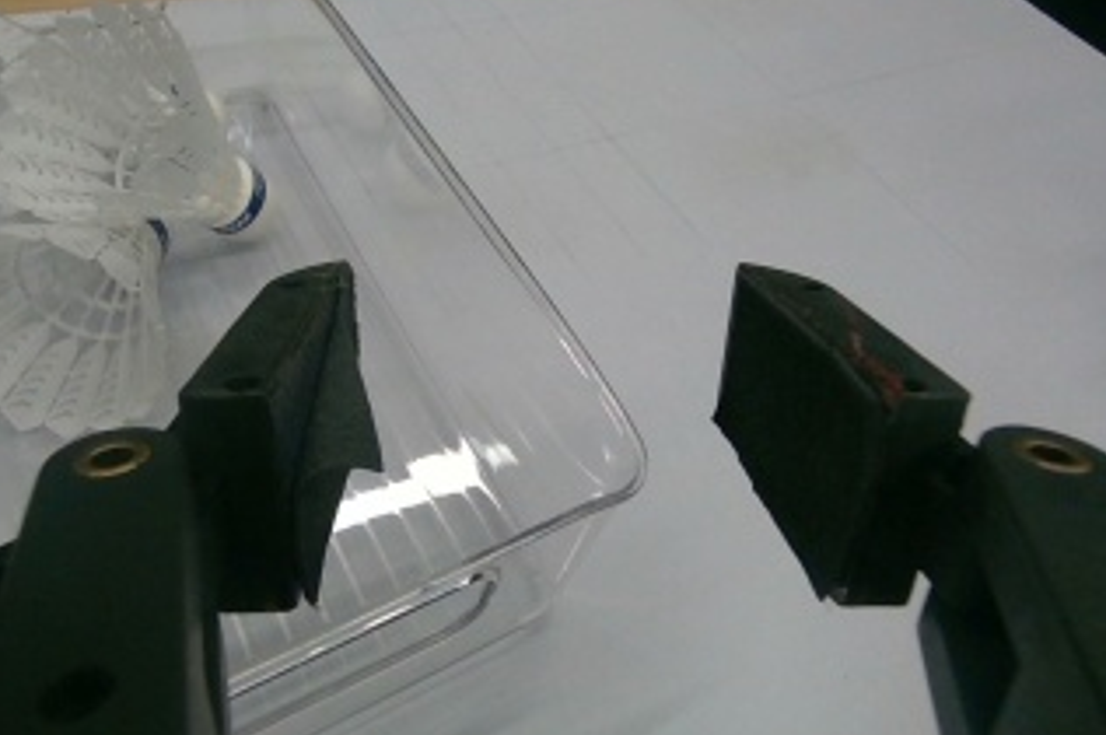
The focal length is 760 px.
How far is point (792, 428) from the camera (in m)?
0.094
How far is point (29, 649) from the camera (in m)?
0.054
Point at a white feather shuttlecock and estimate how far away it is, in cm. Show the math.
Position in the image: (113, 169)
Endpoints: (39, 426), (145, 9)
Apparent span = √((145 - 39)² + (426 - 9)²) = 430 px
Real span ≈ 12.2 cm
Depth = focal length × real span / apparent span = 760 × 12.2 / 430 = 21.6 cm
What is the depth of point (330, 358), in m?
0.099
